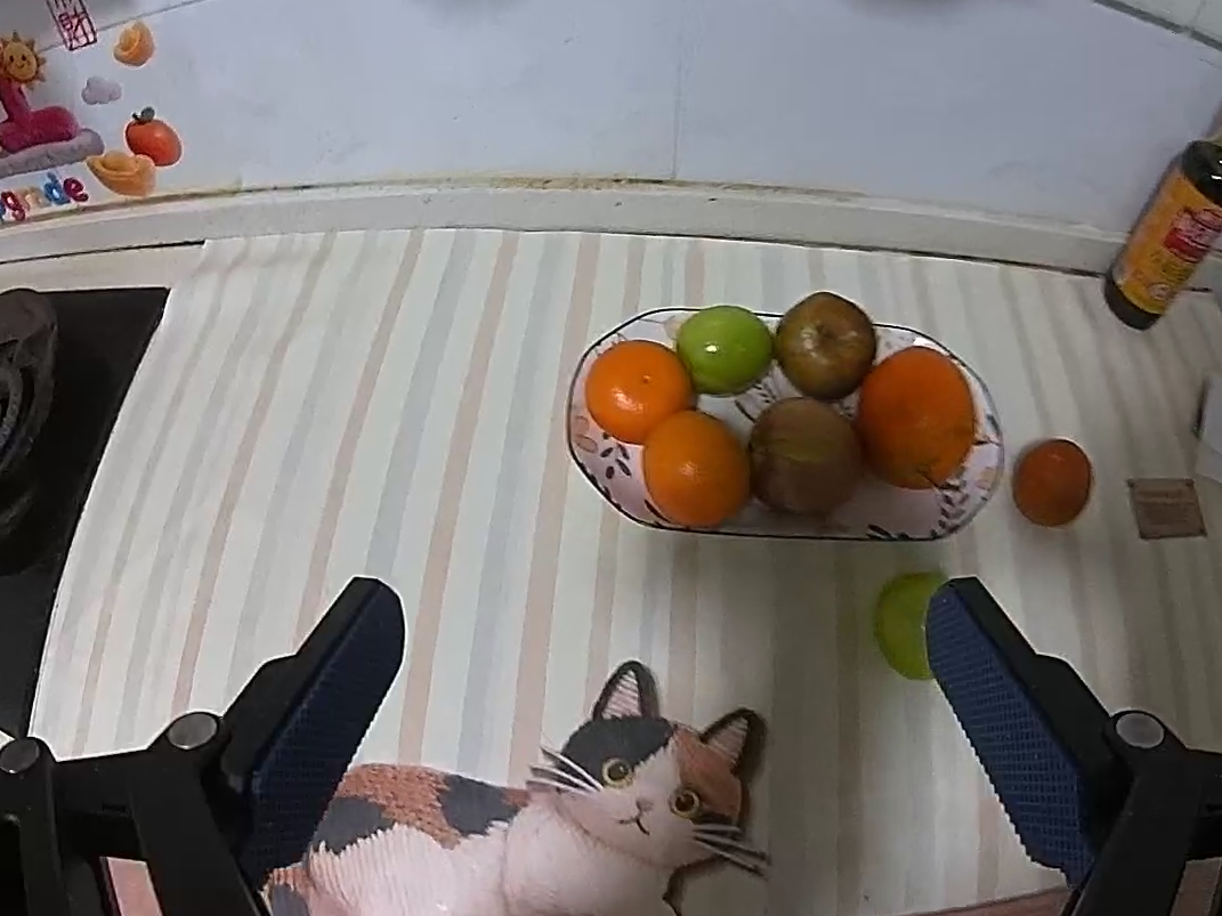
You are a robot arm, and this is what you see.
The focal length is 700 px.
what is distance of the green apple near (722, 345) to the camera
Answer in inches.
It's roughly 16.3 inches from the lens.
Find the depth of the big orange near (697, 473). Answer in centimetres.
Roughly 35.9 centimetres from the viewpoint.
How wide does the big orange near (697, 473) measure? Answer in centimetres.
I'd say 5.6 centimetres.
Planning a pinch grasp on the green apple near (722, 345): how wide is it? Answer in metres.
roughly 0.056 metres
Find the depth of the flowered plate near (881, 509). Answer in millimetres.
Close to 402 millimetres.
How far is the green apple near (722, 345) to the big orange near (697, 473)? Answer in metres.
The distance is about 0.090 metres.
